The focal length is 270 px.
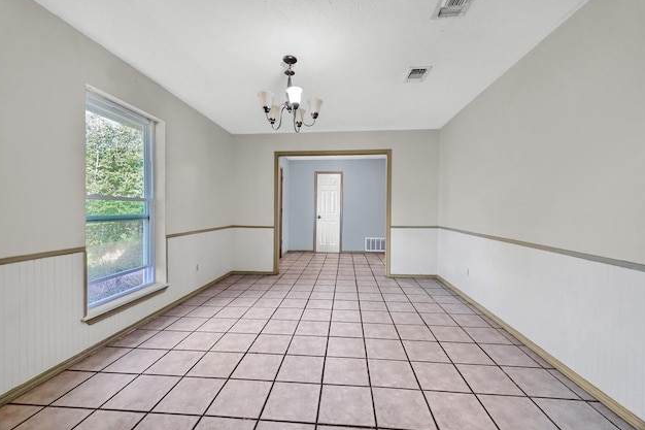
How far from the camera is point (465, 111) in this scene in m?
3.55

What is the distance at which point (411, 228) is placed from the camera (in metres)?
4.58

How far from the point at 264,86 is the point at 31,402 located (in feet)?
9.96

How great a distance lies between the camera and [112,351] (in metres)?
2.20

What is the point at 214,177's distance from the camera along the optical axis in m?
4.15

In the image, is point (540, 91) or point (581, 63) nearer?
point (581, 63)

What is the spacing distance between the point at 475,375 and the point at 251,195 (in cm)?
399

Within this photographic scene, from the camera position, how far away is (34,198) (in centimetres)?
175

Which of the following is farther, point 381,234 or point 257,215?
point 381,234

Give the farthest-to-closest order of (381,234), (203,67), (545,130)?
(381,234)
(203,67)
(545,130)

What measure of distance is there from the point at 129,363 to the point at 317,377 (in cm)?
142

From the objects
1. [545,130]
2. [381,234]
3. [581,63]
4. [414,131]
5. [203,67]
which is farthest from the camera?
[381,234]

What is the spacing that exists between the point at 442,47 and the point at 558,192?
1.43 meters

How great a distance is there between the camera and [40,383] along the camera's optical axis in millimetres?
1788

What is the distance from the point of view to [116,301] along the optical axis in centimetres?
243

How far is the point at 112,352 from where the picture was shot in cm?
219

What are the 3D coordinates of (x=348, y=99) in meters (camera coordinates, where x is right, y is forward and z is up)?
(0.32, 3.30, 1.40)

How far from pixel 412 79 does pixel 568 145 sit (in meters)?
1.49

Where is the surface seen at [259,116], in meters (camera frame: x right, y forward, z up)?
(-0.90, 3.86, 1.40)

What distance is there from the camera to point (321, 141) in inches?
182

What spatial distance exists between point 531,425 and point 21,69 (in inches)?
142

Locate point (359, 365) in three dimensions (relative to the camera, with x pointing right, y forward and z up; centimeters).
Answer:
(27, 202, -111)

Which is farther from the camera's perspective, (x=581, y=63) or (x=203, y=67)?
(x=203, y=67)
